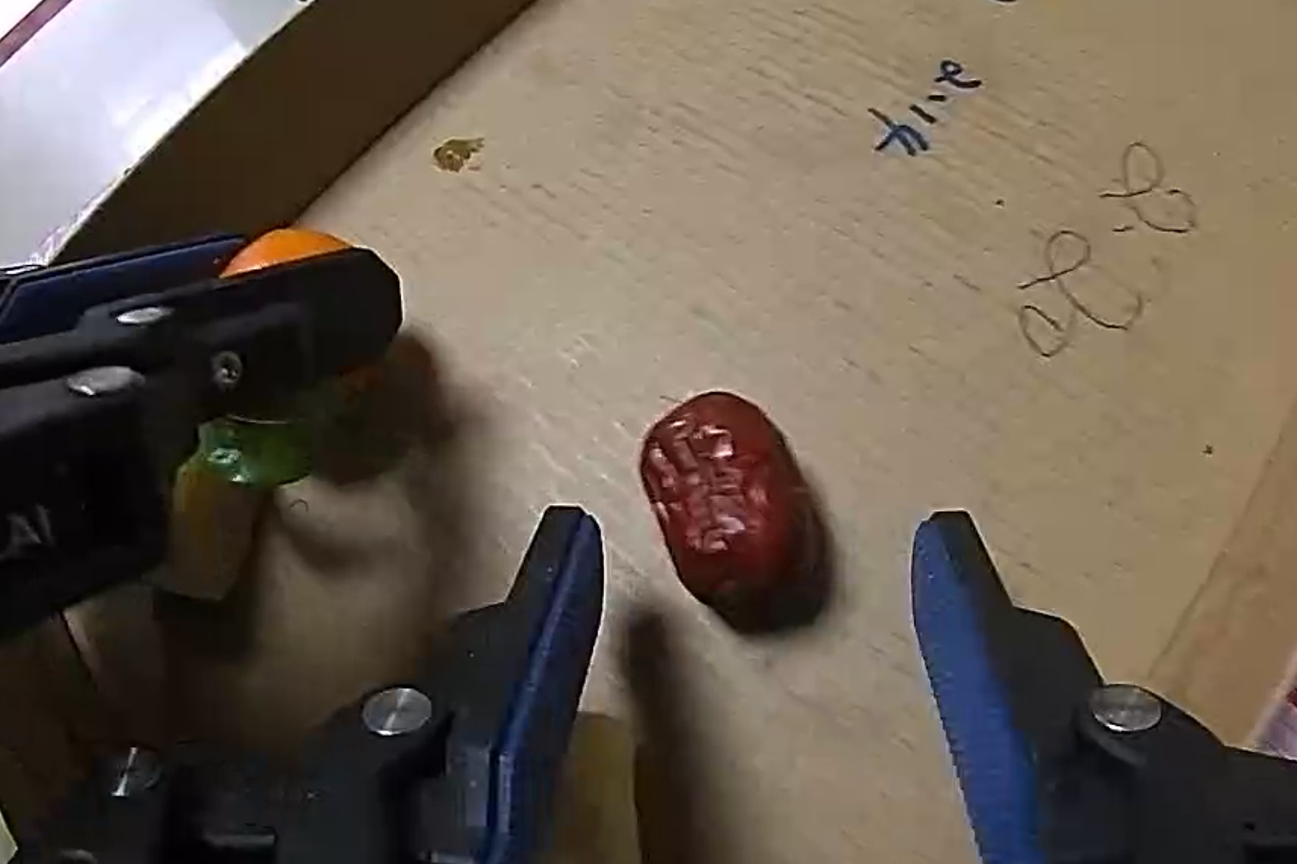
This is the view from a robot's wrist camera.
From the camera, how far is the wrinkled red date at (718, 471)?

125mm.

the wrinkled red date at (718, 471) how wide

20mm.

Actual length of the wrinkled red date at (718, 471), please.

29mm.

